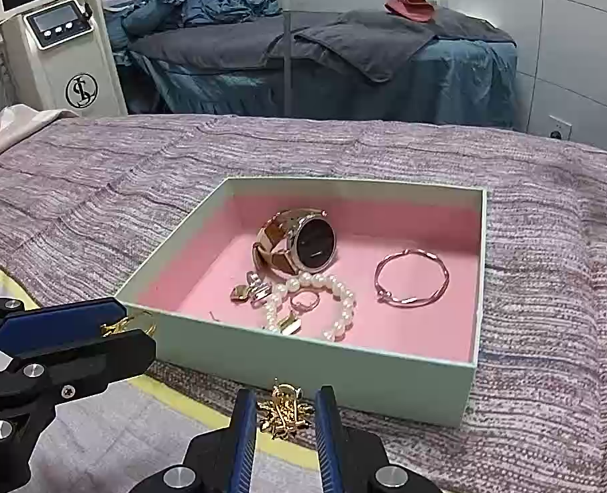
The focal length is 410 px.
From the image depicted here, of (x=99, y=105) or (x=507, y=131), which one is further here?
(x=99, y=105)

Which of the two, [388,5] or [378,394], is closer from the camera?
[378,394]

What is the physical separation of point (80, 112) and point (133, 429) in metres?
1.494

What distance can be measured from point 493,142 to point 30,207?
544 mm

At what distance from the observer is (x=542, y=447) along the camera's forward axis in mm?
152

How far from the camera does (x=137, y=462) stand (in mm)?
181

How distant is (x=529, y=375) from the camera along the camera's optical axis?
18.6cm

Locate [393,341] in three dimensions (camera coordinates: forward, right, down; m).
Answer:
(0.228, 0.052, 0.053)

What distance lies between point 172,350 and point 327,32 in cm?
88.2

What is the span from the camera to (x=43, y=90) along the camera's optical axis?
118.7cm

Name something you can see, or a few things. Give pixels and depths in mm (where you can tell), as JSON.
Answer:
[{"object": "gold flower brooch", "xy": [284, 410]}, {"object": "white machine", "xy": [54, 37], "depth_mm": 1135}]

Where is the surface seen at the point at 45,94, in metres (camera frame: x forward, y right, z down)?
(1.199, -0.909, -0.578)

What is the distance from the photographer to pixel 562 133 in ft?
3.744

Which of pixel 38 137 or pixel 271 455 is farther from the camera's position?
pixel 38 137

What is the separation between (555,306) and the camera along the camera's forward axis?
0.219m

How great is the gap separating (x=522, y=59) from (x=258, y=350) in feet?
4.573

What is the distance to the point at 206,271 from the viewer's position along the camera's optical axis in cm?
30.8

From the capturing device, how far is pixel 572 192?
313mm
